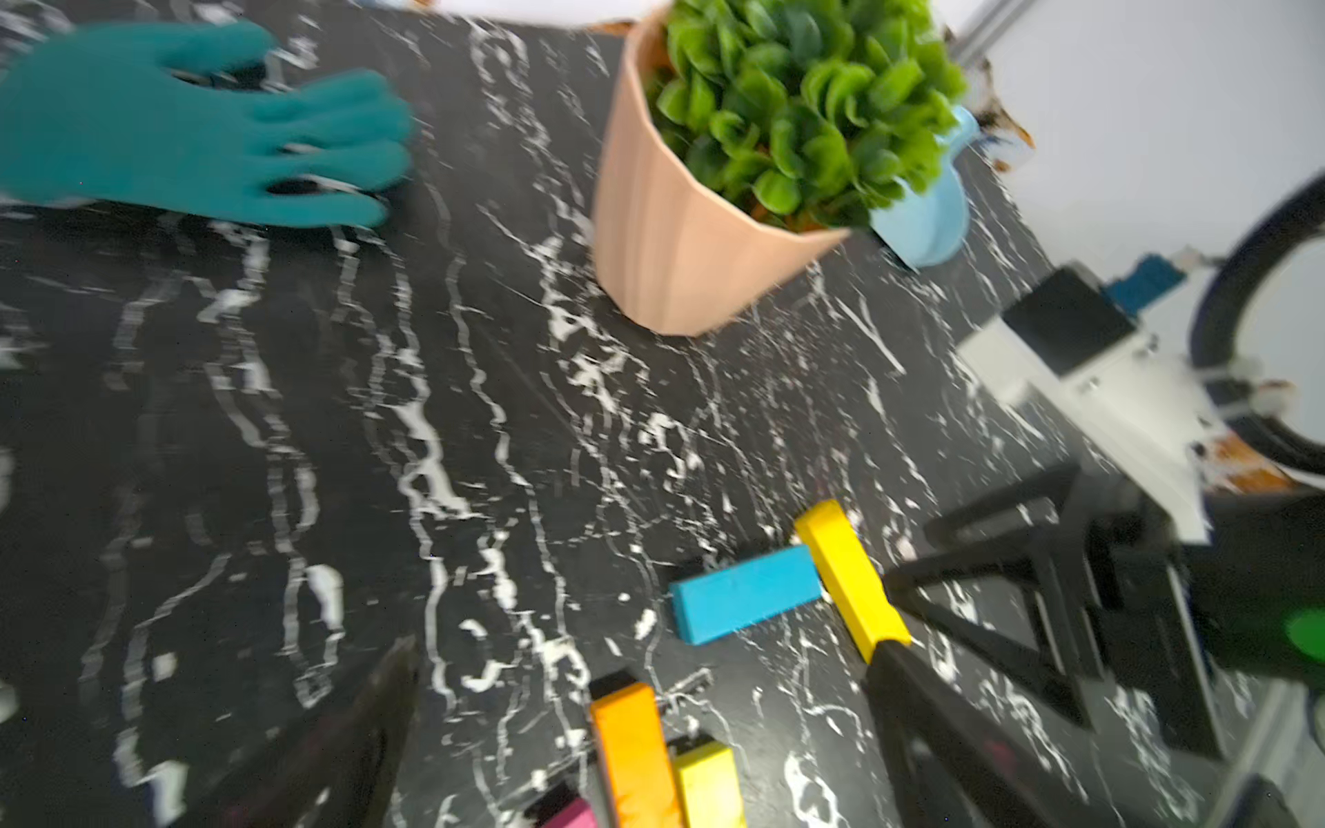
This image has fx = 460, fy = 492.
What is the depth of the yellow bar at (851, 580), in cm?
28.9
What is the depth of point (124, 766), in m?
0.163
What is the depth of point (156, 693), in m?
0.172
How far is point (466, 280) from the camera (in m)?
0.271
